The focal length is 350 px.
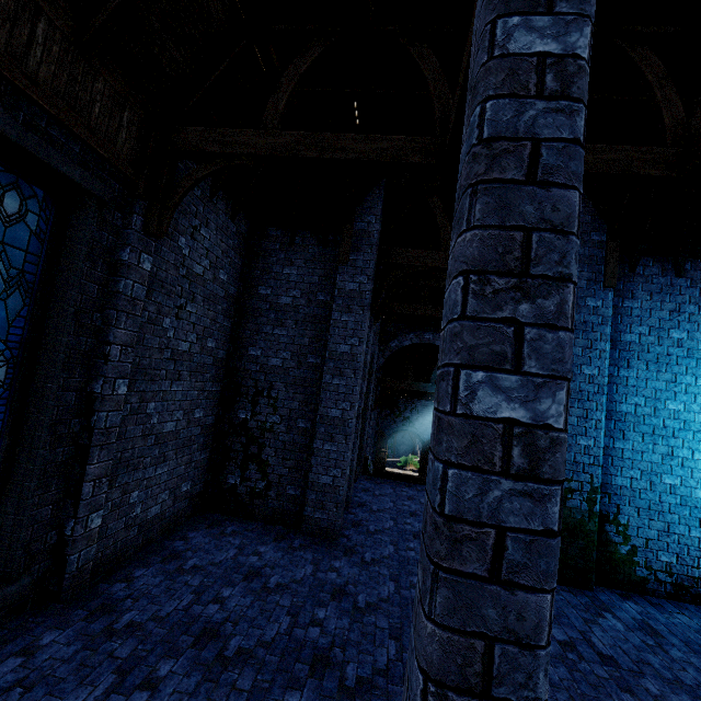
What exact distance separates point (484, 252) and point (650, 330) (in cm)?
861

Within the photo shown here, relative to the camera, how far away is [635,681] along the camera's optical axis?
4.72m

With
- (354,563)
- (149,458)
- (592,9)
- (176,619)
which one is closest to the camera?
(592,9)

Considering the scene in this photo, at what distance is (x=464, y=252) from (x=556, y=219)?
1.28ft

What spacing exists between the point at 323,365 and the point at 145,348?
3.84 metres

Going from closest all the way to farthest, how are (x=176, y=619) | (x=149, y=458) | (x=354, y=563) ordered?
1. (x=176, y=619)
2. (x=149, y=458)
3. (x=354, y=563)

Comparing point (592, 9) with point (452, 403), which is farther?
point (592, 9)

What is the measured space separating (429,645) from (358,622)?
4.72 m

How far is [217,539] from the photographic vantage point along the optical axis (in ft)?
23.1

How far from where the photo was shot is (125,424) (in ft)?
18.1

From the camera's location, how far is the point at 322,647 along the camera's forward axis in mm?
4570

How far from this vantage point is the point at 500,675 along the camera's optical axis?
1.32 m

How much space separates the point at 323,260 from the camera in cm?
872

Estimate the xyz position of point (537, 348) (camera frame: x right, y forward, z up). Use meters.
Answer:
(0.76, 1.42, 0.01)

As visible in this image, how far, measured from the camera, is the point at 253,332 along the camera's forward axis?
8.73 m

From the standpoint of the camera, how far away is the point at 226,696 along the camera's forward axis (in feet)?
12.2

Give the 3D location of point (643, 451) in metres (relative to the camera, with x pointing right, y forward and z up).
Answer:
(6.21, 7.43, -2.15)

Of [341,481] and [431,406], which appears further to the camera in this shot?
[431,406]

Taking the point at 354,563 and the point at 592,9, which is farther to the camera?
the point at 354,563

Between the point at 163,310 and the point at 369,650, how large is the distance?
601 cm

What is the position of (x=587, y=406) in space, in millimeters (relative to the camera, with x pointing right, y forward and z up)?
(4998, 7387, -1189)

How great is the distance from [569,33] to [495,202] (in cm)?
85

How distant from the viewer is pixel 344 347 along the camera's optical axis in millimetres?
8125
